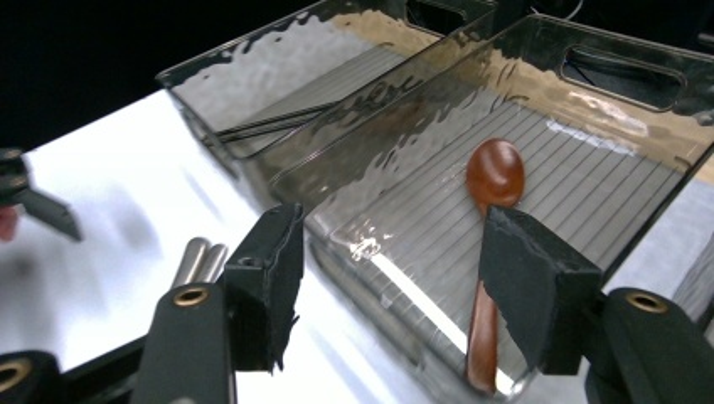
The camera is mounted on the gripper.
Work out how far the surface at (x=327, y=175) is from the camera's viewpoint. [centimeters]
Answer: About 23.5 centimeters
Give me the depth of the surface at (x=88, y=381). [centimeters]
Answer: About 5.8 centimeters
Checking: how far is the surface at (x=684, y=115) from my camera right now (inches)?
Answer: About 9.9 inches
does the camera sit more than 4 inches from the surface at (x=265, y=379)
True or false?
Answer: True
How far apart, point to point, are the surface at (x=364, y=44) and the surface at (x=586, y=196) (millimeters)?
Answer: About 294 millimeters
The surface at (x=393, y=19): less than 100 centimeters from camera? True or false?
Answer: True
